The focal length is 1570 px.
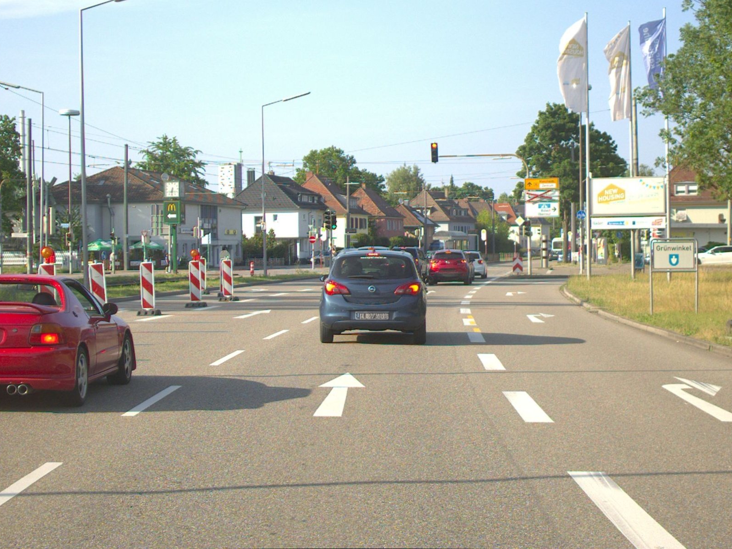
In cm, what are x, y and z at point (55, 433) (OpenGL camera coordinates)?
(-254, -129, -1279)

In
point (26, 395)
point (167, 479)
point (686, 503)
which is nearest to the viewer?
point (686, 503)

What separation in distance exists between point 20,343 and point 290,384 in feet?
15.1

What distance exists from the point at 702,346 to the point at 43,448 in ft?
50.8

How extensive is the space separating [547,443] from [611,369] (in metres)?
7.80

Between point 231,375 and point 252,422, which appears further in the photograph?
point 231,375

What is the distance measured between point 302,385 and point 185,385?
1.26 metres

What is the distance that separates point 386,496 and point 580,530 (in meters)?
1.50

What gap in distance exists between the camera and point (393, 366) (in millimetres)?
20103

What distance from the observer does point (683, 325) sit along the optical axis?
96.0 feet

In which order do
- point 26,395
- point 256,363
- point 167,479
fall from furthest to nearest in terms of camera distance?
point 256,363 > point 26,395 > point 167,479

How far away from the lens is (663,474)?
10645 mm

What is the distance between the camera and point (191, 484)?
398 inches

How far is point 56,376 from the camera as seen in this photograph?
13.4 m

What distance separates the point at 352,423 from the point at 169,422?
1.58m

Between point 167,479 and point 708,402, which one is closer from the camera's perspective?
point 167,479

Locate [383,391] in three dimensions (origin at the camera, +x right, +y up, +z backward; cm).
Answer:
(18, -122, -1645)

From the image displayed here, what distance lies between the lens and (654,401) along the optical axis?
15857mm

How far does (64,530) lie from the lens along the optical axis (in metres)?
8.47

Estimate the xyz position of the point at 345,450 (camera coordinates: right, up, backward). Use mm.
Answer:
(-155, -1310, -11746)

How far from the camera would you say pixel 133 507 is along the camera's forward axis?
9.18m

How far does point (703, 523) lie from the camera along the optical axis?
879cm
